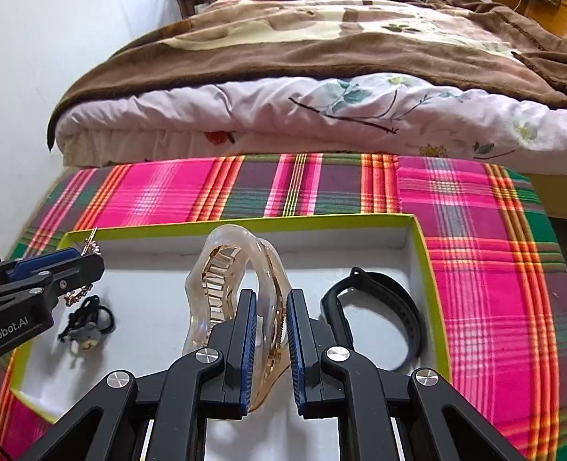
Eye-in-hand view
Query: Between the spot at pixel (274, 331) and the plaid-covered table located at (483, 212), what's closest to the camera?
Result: the spot at pixel (274, 331)
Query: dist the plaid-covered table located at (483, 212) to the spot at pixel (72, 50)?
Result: 179.8 centimeters
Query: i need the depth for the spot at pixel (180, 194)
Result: 26.1 centimeters
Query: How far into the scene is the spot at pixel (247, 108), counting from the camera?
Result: 49.3 centimeters
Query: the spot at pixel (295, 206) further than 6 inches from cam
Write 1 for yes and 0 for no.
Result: 1
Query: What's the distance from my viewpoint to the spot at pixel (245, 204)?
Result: 24.1 centimeters
